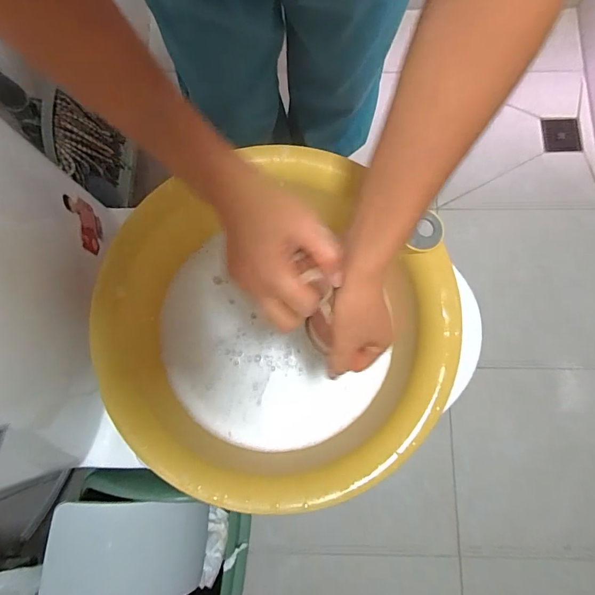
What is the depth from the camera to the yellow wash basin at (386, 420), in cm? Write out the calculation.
Opposite edges: (89, 330), (460, 330)
Real size parallel to the image plane ≈ 41.6 cm
Size in the image = 460 - 89 = 371 px
Focal length ≈ 400 px
Distance from the camera = focal length · real size / size in the image = 400 · 41.6 / 371 = 44.9 cm
